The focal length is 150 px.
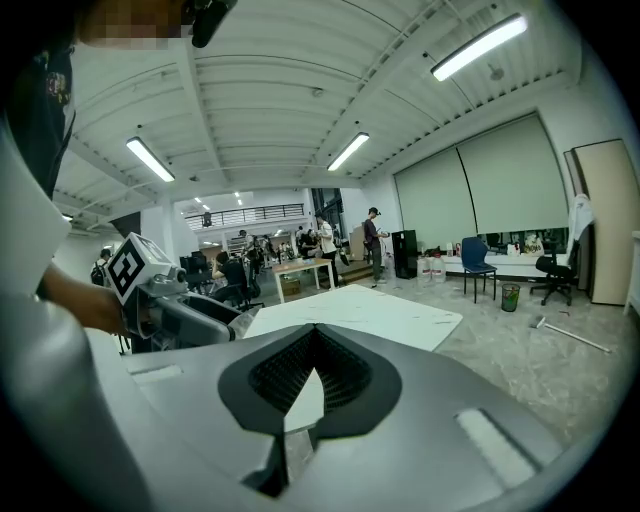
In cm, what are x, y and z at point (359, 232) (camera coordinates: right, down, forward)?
(131.5, -60.1, 481.5)

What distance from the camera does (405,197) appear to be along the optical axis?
3502 mm

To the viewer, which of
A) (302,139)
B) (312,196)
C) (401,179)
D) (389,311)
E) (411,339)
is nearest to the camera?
(411,339)

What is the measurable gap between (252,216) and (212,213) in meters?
1.351

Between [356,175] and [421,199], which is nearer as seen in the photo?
[421,199]

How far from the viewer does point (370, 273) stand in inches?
150.67

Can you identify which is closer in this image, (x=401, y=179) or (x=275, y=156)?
(x=275, y=156)

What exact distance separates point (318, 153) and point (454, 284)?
11.722ft

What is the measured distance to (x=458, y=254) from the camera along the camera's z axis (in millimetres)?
2427

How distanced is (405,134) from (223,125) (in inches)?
125.07

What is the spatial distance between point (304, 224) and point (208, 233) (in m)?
3.229

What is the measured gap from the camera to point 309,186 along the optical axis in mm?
3934

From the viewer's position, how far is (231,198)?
14.178ft

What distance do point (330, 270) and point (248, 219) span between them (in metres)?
3.449

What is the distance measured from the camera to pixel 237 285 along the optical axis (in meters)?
2.352

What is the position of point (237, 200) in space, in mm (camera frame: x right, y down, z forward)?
(-2635, -1627, 4401)

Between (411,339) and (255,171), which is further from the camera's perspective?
(255,171)

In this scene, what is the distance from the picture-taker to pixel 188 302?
0.162 meters

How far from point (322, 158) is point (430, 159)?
242.9 centimetres

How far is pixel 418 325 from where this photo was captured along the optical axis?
0.416m

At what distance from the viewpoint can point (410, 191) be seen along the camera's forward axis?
3.325 metres

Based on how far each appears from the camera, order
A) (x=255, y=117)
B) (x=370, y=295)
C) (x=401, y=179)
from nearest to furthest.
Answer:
(x=370, y=295)
(x=255, y=117)
(x=401, y=179)

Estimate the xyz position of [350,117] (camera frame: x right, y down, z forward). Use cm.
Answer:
(46.2, -196.8, 177.5)
